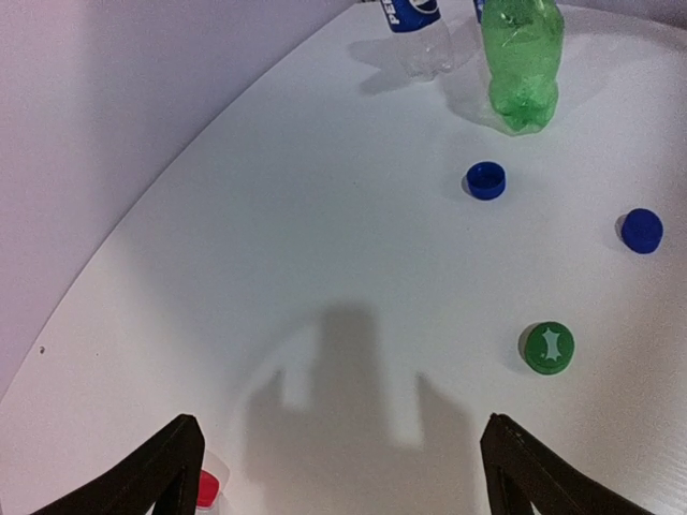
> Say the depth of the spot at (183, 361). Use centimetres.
Roughly 29.5 centimetres
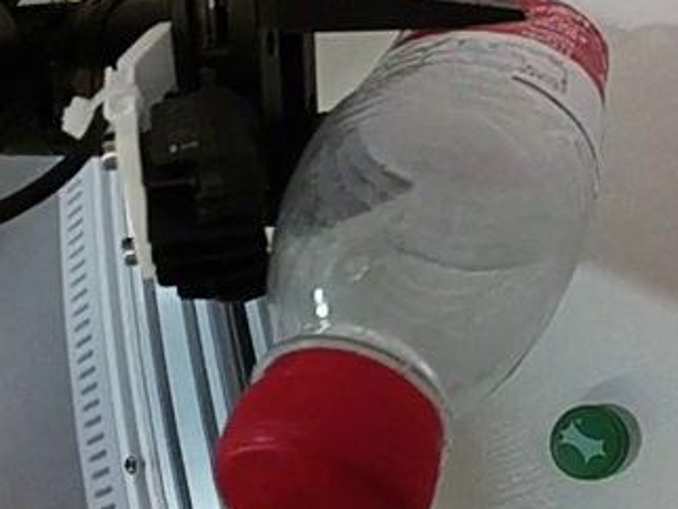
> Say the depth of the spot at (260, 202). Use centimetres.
Roughly 14.0 centimetres
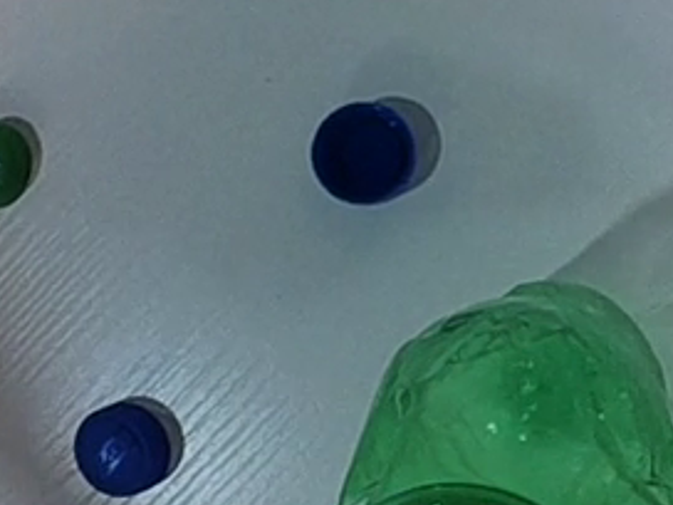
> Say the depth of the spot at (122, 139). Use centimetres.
Roughly 27.6 centimetres
